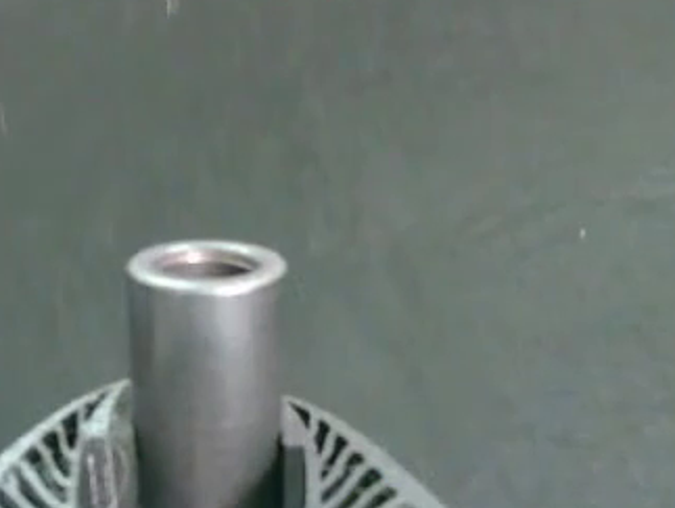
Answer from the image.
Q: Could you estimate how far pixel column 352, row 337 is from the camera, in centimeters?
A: 31
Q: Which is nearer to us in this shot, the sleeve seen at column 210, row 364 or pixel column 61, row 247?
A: sleeve seen at column 210, row 364
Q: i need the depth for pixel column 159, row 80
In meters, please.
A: 0.36
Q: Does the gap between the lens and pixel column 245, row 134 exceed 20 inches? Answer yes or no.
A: no
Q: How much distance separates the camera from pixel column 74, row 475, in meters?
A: 0.11
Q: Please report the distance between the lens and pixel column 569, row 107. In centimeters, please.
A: 38
